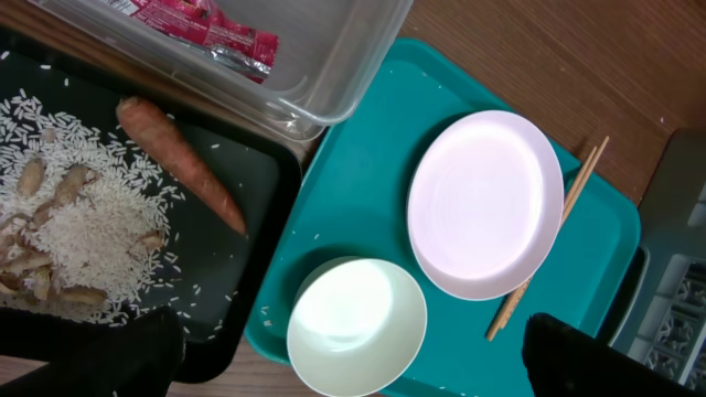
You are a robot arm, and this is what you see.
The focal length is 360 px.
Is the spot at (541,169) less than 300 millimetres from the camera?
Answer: No.
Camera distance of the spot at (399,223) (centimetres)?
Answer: 34.2 centimetres from the camera.
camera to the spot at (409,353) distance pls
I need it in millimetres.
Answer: Around 312 millimetres.
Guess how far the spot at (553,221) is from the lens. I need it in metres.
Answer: Roughly 0.383 metres from the viewpoint.
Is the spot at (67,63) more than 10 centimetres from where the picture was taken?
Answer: Yes.
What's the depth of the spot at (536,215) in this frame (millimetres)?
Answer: Roughly 389 millimetres from the viewpoint.
